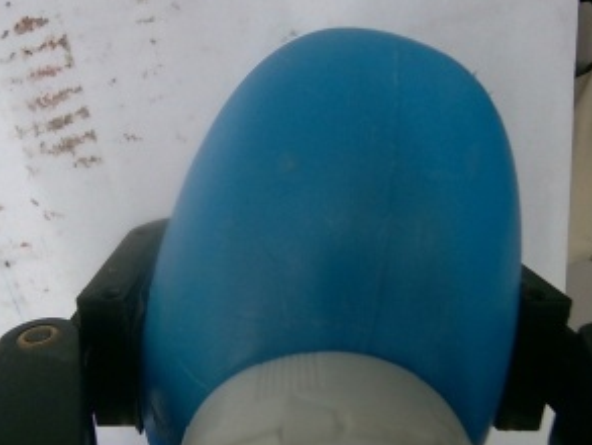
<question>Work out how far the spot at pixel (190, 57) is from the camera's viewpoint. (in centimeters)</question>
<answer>Maybe 19.0 cm.</answer>
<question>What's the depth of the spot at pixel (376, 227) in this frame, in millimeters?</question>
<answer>About 75 mm.</answer>
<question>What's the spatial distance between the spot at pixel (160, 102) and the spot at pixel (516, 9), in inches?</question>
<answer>roughly 6.3 in</answer>
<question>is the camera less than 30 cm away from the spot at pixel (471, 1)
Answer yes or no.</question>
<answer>Yes.</answer>
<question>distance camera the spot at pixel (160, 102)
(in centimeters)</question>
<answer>The spot at pixel (160, 102) sits about 19.4 cm away.</answer>
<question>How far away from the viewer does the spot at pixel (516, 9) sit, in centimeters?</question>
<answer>About 19.5 cm.</answer>
